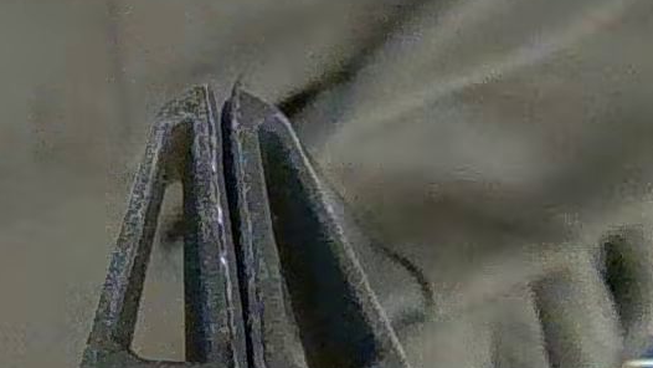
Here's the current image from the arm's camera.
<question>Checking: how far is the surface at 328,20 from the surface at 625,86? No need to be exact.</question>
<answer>0.15m</answer>
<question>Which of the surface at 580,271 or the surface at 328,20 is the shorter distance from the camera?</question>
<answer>The surface at 328,20</answer>
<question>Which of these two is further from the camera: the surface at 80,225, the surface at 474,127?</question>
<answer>The surface at 474,127</answer>
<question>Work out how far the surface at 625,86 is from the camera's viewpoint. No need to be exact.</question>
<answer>0.36m</answer>
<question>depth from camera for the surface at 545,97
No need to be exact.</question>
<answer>0.34m</answer>
